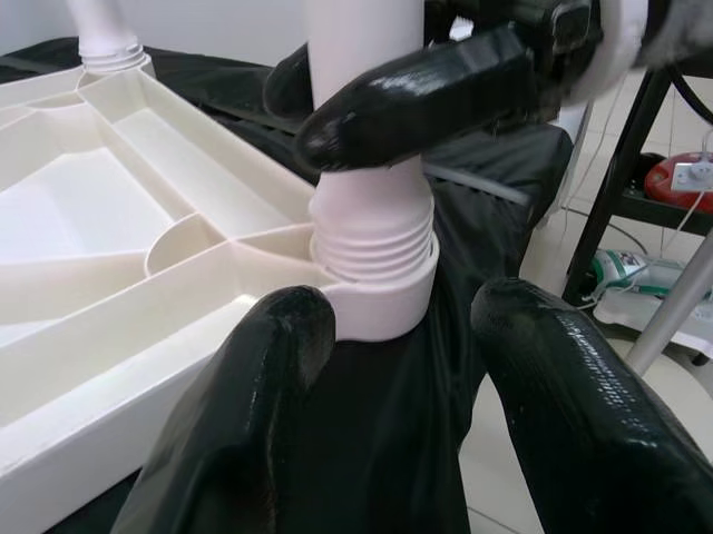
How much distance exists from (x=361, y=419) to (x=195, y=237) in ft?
0.36

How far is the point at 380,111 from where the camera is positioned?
110 millimetres

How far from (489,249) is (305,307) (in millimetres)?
176

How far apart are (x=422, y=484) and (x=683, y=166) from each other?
36.48 inches

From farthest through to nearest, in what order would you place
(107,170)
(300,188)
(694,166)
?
(694,166) > (107,170) > (300,188)

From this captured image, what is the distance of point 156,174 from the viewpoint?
0.846 ft

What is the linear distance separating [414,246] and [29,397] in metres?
0.14

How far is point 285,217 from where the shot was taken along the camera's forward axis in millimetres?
240

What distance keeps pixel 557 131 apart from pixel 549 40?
266 mm

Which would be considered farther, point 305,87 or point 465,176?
point 465,176

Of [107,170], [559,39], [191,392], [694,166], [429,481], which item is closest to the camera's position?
[191,392]

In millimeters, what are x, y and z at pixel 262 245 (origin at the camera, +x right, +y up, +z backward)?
(-43, 7, -190)

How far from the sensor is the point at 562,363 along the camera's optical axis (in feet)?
0.22

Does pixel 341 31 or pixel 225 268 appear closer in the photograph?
pixel 341 31

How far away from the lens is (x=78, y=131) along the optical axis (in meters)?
0.32

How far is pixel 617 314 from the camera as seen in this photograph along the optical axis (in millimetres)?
980

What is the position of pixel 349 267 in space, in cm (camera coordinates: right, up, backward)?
(-0.6, -0.2, -17.5)

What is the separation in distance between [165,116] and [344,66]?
0.847ft

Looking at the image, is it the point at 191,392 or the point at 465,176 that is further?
the point at 465,176

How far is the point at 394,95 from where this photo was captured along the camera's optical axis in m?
0.11

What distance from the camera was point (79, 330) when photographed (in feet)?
0.51

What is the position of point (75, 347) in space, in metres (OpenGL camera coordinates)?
(-0.100, -0.029, -0.157)

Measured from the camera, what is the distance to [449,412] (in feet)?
0.57
